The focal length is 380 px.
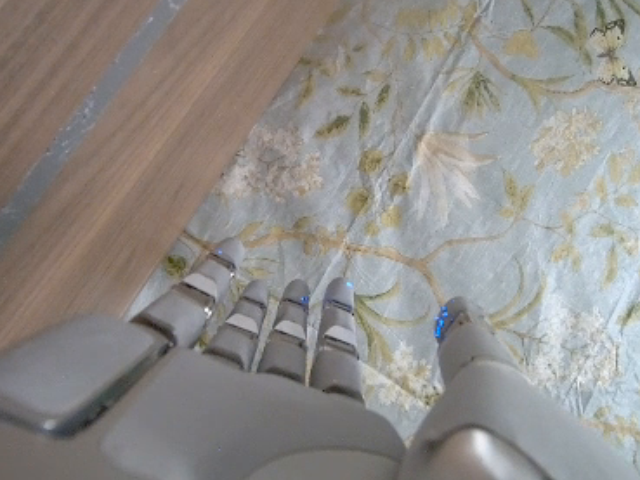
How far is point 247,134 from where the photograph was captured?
0.493 meters

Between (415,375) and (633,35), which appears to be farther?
(633,35)

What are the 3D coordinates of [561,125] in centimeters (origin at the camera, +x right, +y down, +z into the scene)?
(29.4, -12.7, 49.3)

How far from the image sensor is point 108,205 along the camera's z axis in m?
0.284

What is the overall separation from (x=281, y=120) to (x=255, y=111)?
1.50 inches

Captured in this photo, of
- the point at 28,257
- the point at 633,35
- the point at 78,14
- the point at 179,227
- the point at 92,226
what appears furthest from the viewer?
the point at 633,35

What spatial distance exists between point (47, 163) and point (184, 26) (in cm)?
11.8

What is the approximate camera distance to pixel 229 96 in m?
0.383

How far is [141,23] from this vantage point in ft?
0.726

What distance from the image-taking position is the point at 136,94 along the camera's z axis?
0.248 meters

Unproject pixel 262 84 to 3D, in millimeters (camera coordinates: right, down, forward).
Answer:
(-65, -160, 451)

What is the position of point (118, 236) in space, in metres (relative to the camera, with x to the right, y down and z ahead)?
(-0.170, -0.002, 0.323)

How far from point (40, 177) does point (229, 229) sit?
0.266 meters

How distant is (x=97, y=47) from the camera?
0.202 m

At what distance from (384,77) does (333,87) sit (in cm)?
6.4

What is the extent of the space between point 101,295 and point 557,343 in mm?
510

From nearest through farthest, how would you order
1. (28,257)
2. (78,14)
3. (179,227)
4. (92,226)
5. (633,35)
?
(78,14) < (28,257) < (92,226) < (179,227) < (633,35)

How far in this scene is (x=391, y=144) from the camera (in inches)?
19.36

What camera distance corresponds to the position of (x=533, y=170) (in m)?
0.484

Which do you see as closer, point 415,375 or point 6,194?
point 6,194

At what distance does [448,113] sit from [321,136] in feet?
0.520

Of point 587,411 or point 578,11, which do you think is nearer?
point 587,411

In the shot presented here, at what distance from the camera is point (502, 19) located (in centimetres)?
52.6
